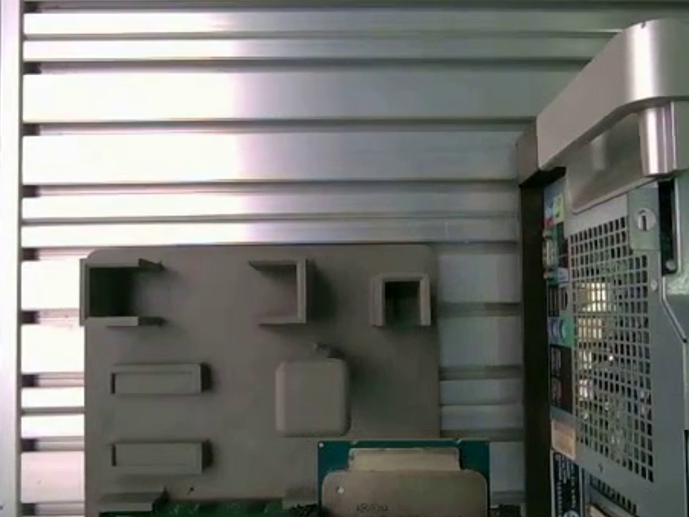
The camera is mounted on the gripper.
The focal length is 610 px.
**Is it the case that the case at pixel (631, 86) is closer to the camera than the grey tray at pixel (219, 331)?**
Yes

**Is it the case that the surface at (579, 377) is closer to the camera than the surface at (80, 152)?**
Yes

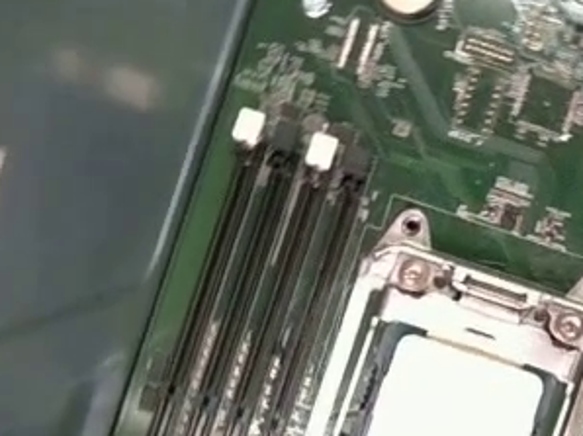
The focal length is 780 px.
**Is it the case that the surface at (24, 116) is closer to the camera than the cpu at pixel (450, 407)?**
Yes

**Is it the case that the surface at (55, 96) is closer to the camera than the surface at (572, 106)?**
Yes

